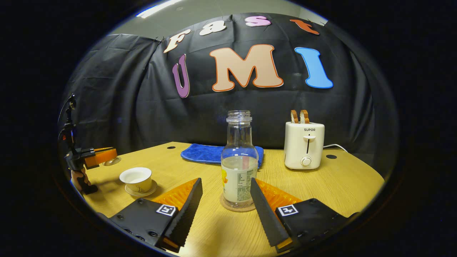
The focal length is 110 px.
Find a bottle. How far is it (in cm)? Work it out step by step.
Pixel: (240, 154)
Edge pixels: (221, 159), (258, 159)
Apparent size = 258 - 221 = 37 px
Actual size ~ 5.5 cm
Depth = focal length * actual size / apparent size = 110 * 5.5 / 37 = 16.4 cm
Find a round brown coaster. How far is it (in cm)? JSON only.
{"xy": [238, 210], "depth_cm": 16.5}
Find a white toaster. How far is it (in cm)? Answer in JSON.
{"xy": [304, 141], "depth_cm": 27.7}
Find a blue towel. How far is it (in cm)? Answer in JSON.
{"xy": [202, 154], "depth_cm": 44.9}
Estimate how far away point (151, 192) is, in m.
0.179
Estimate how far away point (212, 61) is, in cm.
55.3
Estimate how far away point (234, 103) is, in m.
0.565
